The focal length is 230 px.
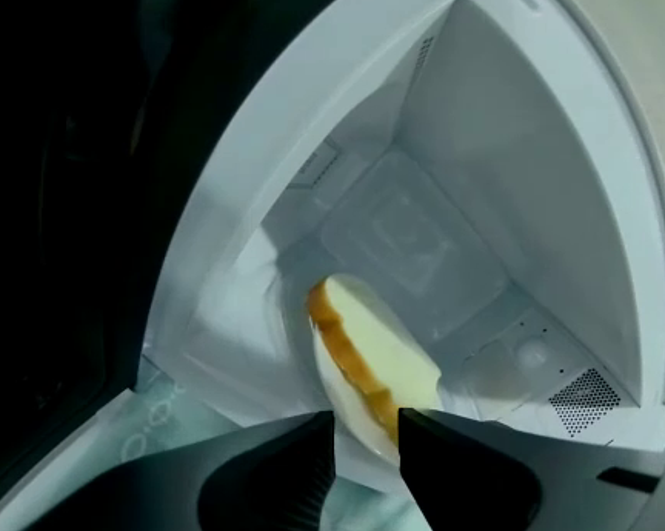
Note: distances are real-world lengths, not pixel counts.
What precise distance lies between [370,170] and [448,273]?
18.8 centimetres

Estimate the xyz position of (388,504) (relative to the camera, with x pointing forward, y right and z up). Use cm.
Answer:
(13.3, 4.2, -20.4)

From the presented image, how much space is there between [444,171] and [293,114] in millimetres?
247

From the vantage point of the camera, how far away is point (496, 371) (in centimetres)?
22.5

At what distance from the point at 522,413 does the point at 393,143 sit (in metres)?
0.347

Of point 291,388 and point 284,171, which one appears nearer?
point 284,171

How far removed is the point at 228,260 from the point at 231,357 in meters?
0.055

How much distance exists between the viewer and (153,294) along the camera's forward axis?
0.077m

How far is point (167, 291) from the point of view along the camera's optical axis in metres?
0.081

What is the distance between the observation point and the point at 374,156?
28.6 cm

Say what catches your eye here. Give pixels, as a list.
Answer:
- yellow crusted food slice [371,350]
- round white plate [350,402]

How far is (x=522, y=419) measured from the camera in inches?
6.21

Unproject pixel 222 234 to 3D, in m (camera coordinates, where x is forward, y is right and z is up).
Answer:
(0.082, -0.039, 0.012)

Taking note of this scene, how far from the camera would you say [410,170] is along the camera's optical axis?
294 mm

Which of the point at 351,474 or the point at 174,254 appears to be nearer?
the point at 174,254

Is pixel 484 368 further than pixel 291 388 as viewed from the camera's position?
Yes

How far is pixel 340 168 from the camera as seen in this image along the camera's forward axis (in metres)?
0.274

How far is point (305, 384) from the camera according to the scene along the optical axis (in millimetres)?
130
